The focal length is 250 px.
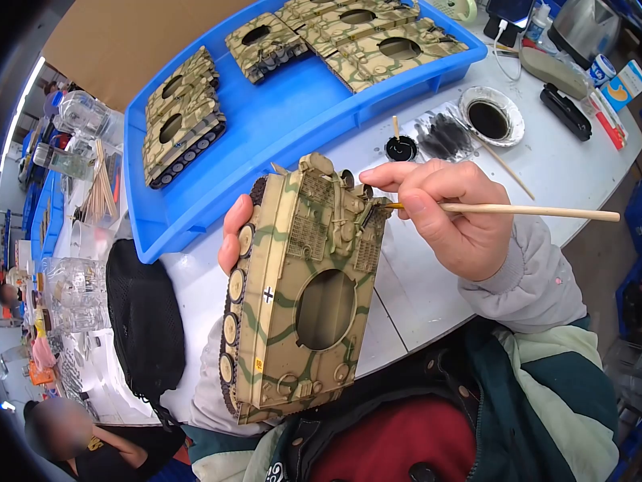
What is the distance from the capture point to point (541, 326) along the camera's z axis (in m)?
0.173

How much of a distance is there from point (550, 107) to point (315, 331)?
46.2 cm

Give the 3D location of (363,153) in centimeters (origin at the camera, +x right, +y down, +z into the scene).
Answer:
(5.2, -10.8, 28.8)

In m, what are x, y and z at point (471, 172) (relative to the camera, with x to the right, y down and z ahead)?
(0.074, -0.035, 0.103)

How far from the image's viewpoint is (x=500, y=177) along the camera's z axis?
0.792 feet

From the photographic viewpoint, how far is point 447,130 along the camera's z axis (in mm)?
257

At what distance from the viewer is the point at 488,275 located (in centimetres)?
15.3

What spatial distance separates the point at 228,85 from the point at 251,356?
1.376 ft

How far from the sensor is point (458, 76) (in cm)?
25.0

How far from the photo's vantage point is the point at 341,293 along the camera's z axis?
18.6cm

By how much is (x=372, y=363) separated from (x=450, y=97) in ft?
1.205

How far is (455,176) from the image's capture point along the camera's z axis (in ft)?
0.359

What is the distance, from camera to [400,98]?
27.3 centimetres

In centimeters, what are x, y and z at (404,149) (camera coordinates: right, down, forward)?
(9.1, -10.3, 25.0)

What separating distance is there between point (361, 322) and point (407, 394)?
0.081 metres

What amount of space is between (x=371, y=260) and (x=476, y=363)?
0.559 feet

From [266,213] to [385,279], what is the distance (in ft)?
0.583

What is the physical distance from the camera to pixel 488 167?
247 mm
